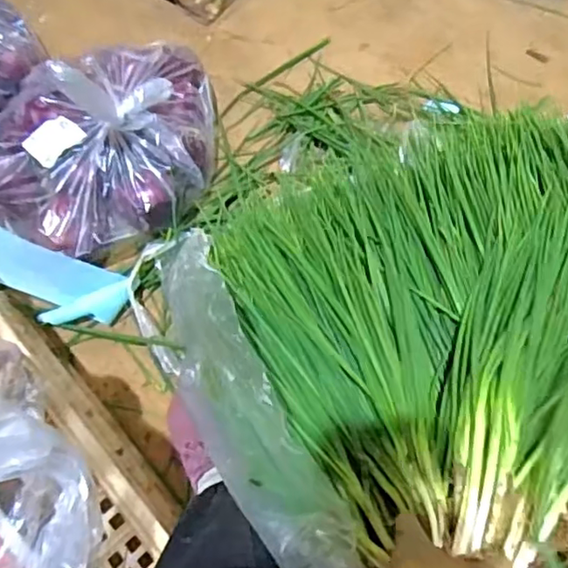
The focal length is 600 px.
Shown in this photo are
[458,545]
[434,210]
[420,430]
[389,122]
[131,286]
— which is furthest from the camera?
[389,122]

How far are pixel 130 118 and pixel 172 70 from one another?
0.461ft

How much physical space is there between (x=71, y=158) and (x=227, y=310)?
44.1cm

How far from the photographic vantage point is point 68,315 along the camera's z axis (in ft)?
2.784

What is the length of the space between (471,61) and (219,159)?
1.602 ft

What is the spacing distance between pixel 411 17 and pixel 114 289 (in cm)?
73.6

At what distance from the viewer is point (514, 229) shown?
0.648m

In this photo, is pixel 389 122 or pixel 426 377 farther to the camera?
pixel 389 122

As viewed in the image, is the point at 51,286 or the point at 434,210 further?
the point at 51,286

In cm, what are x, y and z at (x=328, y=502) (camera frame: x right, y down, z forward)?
(4.3, 19.7, 55.3)

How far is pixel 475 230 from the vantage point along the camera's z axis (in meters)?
0.655

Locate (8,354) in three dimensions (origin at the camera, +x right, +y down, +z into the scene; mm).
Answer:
(-223, 57, 533)

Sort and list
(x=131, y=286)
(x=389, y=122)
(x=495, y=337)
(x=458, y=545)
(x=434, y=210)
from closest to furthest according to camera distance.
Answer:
1. (x=458, y=545)
2. (x=495, y=337)
3. (x=434, y=210)
4. (x=131, y=286)
5. (x=389, y=122)

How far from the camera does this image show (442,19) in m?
1.091

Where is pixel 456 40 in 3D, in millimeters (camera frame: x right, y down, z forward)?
(321, -451, 1064)

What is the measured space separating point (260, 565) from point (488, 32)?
99.4 cm

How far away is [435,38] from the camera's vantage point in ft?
3.517

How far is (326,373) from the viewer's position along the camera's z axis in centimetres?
59.9

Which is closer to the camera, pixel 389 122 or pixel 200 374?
pixel 200 374

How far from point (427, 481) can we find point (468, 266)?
0.261 metres

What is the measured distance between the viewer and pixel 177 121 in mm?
897

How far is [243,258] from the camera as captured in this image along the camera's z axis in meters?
0.688

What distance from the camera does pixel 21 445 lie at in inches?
16.84
